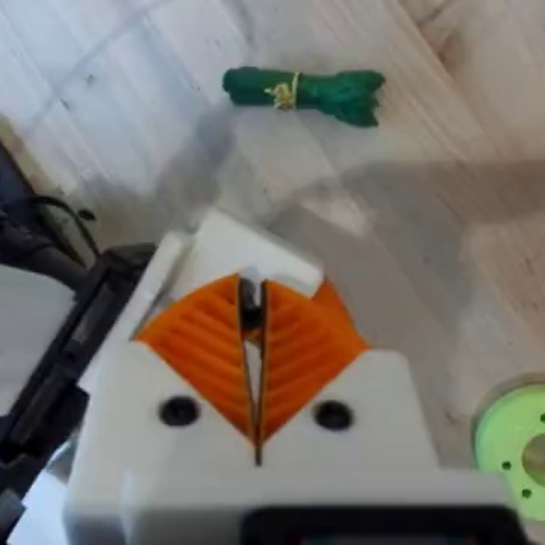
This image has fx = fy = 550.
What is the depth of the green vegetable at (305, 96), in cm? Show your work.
Real size ≈ 9.7 cm
Edge pixels: (227, 94), (377, 98)
Apparent size = √((377 − 227)² + (98 − 94)²) = 150 px
Distance = focal length × real size ÷ apparent size = 550 × 9.7 ÷ 150 = 35.6 cm
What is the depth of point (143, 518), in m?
0.090
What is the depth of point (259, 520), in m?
0.088
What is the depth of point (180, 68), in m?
0.389
